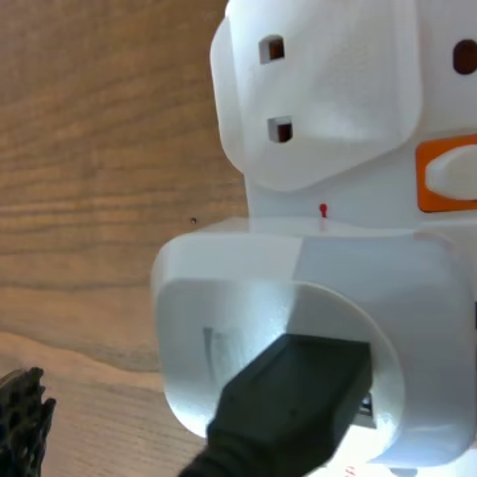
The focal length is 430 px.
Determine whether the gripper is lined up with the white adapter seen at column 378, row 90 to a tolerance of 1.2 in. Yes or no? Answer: No
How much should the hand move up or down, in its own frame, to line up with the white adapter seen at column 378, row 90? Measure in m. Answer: Up: 0.062 m
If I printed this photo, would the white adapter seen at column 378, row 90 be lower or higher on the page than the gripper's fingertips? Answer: Higher
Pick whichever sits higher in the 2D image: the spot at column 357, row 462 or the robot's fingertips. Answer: The robot's fingertips
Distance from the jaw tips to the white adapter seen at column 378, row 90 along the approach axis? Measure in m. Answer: 0.020 m
